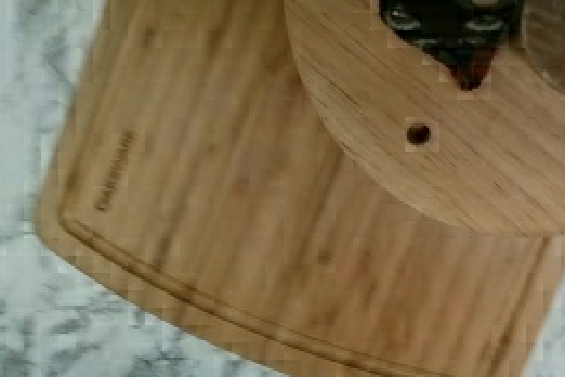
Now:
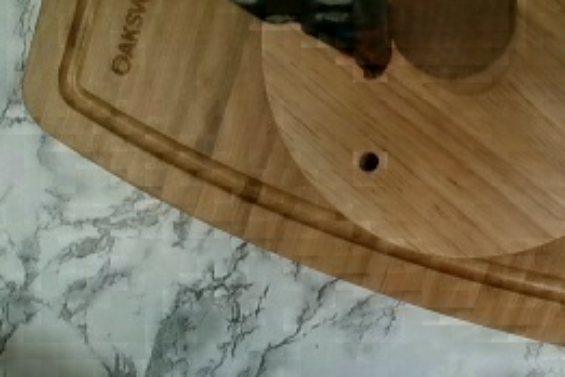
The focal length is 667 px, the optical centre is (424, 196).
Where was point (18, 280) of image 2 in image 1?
[18, 348]
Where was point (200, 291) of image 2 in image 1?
[150, 361]
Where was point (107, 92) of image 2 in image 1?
[91, 222]
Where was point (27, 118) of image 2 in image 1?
[33, 232]
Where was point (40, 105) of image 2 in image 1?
[43, 226]
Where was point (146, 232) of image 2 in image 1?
[113, 317]
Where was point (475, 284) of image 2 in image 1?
[340, 365]
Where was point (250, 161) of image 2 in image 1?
[189, 275]
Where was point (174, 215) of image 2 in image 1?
[133, 307]
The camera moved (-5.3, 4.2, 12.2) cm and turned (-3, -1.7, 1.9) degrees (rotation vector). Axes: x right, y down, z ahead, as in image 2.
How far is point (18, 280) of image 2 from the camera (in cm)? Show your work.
In image 1: (18, 348)
Lens distortion: small
With the camera's turn undone = (18, 348) rotated by (3, 1.7, -1.9) degrees = (53, 322)
Parallax in y = 322 - 280 = 42 px
Pixels from centre = 322 - 196 = 126 px
Depth = (focal length · move down - pixels from centre · move ahead) / parallax = (667 · 4.2 - 126 · 12.2) / 42 = (2801.4 - 1537.2) / 42 = 1264.2 / 42 = 30.1 cm
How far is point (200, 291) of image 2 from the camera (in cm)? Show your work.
In image 1: (150, 361)
Lens distortion: small
With the camera's turn undone = (150, 361) rotated by (3, 1.7, -1.9) degrees = (181, 331)
Parallax in y = 331 - 291 = 40 px
Pixels from centre = 331 - 196 = 135 px
Depth = (focal length · move down - pixels from centre · move ahead) / parallax = (667 · 4.2 - 135 · 12.2) / 40 = (2801.4 - 1647) / 40 = 1154.4 / 40 = 28.9 cm
